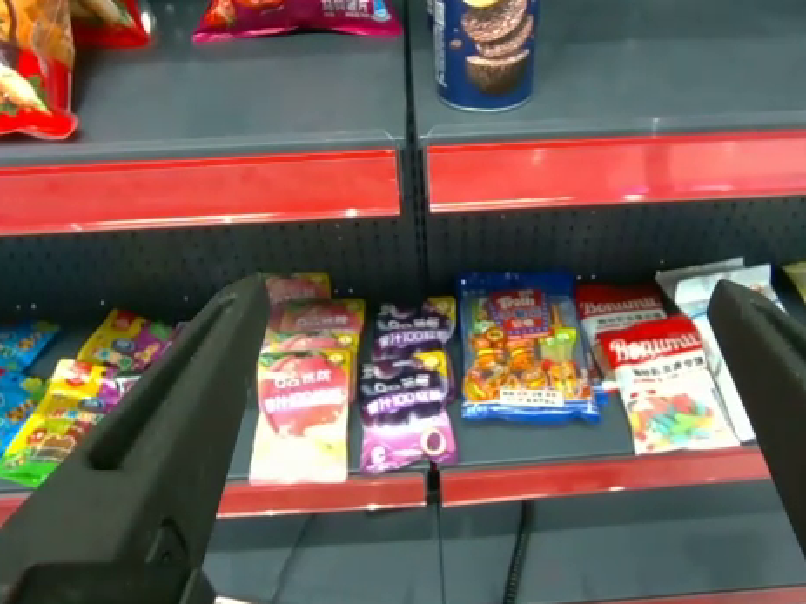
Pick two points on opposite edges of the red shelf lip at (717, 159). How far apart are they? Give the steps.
Physical span ≈ 4.2 cm
Endpoints: (716, 134), (719, 200)
Span in the image = √((719 − 716)² + (200 − 134)²) = 66 px
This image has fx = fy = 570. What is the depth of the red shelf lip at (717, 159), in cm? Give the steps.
Depth = focal length × physical span / span in the image = 570 × 4.2 / 66 = 36.3 cm
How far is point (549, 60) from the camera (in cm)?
43.1
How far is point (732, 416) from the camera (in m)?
0.696
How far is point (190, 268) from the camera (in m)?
0.813
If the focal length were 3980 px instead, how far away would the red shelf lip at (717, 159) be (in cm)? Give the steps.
Depth = focal length × physical span / span in the image = 3980 × 4.2 / 66 = 253.3 cm
